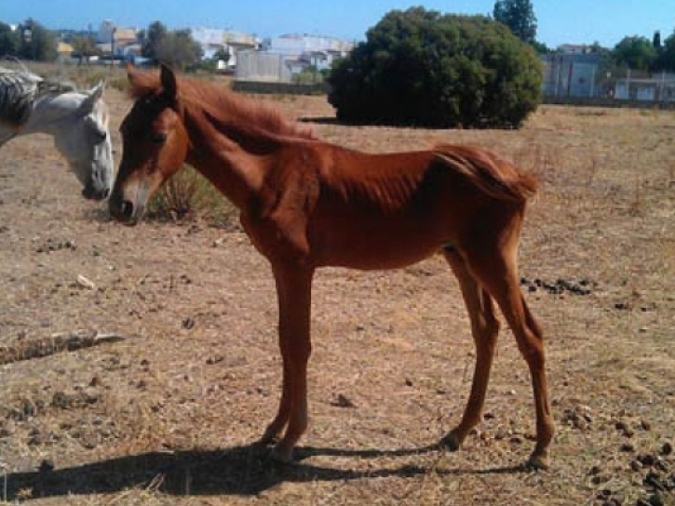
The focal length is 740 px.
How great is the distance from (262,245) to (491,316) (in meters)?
1.22

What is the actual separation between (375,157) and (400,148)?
1140cm

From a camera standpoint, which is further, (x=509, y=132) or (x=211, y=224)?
(x=509, y=132)

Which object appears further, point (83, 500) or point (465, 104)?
point (465, 104)

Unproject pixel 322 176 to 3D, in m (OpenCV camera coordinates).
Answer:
(-0.07, -0.35, 3.34)

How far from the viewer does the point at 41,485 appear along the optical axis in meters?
3.29

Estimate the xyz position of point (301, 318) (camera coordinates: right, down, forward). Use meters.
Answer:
(-0.17, 0.30, 3.37)

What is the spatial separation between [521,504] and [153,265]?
15.1ft

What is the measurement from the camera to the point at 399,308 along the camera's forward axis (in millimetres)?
5870

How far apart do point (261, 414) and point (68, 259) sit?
3.72 metres

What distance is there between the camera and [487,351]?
3.69 m

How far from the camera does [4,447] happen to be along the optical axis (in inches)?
141

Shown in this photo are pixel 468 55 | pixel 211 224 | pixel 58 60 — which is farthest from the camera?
pixel 468 55

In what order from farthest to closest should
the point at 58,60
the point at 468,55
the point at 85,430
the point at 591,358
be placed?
the point at 468,55
the point at 58,60
the point at 591,358
the point at 85,430

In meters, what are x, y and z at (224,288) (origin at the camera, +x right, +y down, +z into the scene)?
(-0.95, 0.30, 6.25)

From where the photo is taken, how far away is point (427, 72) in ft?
69.2

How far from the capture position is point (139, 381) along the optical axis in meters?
4.36

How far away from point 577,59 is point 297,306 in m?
1.66

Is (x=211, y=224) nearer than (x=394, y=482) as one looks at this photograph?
No

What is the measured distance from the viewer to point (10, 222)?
325 inches

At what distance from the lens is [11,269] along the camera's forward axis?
657cm

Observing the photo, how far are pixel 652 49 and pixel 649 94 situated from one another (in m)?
1.07

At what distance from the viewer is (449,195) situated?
3.33m
